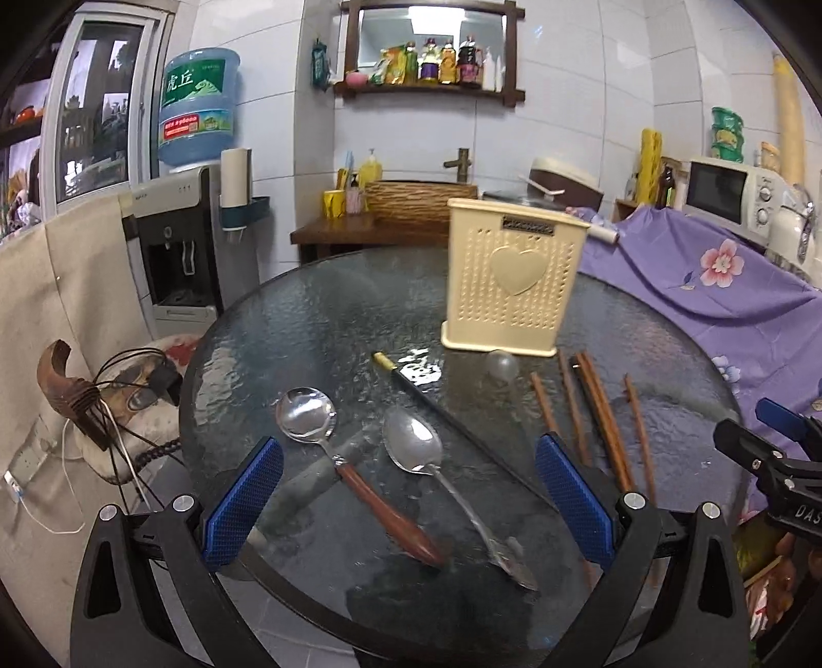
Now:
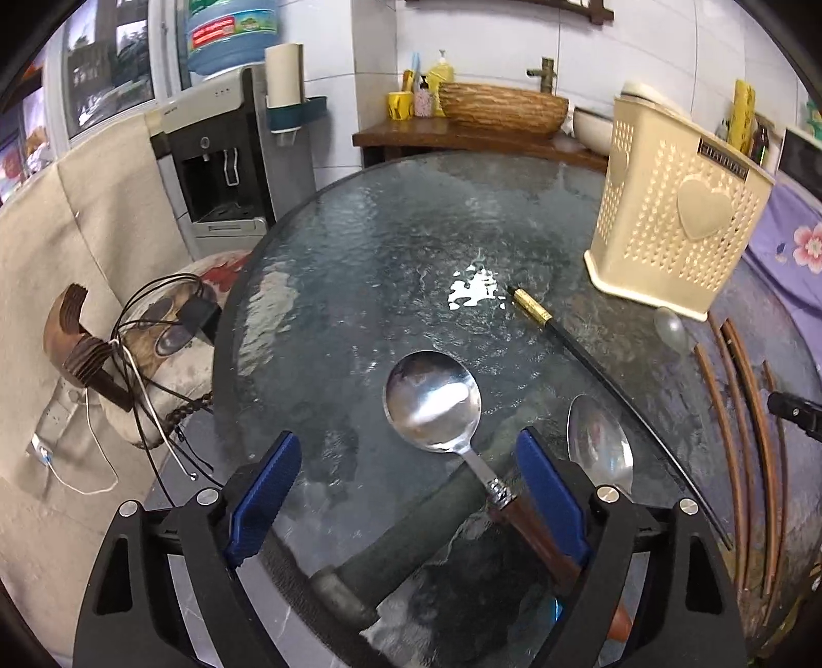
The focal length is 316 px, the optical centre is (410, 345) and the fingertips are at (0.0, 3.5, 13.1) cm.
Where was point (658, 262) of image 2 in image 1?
[490, 318]
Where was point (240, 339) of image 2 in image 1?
[198, 398]
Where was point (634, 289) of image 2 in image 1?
[474, 342]
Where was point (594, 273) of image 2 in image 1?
[444, 335]
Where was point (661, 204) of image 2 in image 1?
[478, 274]
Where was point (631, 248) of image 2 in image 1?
[463, 312]
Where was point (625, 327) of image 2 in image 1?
[477, 371]
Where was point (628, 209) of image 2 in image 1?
[453, 284]
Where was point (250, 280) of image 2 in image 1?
[205, 352]
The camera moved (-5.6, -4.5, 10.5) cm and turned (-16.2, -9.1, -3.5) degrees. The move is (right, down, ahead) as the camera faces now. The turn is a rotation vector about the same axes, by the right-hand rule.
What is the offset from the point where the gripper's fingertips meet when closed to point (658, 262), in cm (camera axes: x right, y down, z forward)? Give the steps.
Match in image 1: (490, 318)
Lens distortion: too large to triangulate
Depth by eye ≈ 18.3 cm
Right of the camera ≈ 19.3 cm
Down from the camera ≈ -6.4 cm
Offset = (right, down, depth) - fingertips = (19.3, -6.4, 18.3) - (0.0, 3.5, 13.1) = (19.3, -9.9, 5.2) cm
Between the fingers? no
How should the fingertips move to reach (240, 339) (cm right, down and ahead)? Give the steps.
Match in image 1: (198, 398)
Lens distortion: too large to triangulate
Depth by eye ≈ 19.3 cm
Right of the camera ≈ -11.6 cm
Down from the camera ≈ -0.4 cm
Offset = (right, down, depth) - fingertips = (-11.6, -0.4, 19.3) - (0.0, 3.5, 13.1) = (-11.6, -3.9, 6.2) cm
Between the fingers? no
